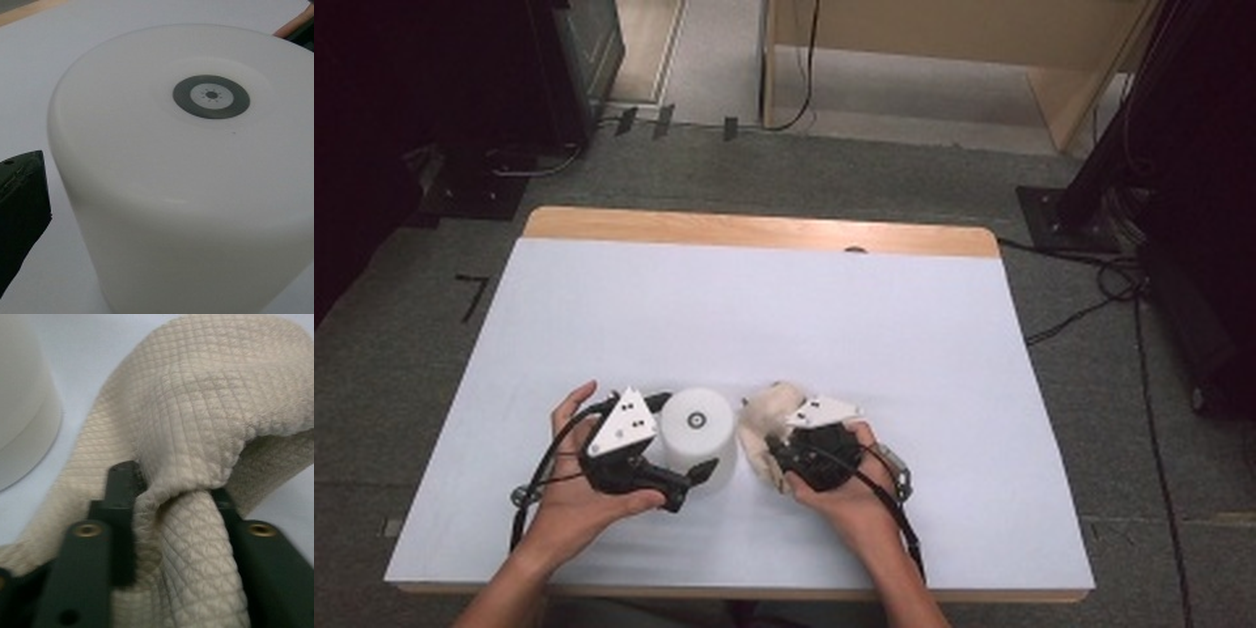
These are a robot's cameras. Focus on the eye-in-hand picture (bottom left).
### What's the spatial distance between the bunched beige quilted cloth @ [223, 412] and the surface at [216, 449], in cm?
Close to 1.1cm.

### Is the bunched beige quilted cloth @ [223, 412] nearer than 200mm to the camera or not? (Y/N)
Y

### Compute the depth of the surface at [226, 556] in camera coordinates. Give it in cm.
Approximately 6.8cm.

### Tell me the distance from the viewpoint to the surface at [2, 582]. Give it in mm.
Approximately 56mm.

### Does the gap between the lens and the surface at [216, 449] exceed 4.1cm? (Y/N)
Y

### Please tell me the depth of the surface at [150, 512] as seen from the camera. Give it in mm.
Roughly 82mm from the viewpoint.

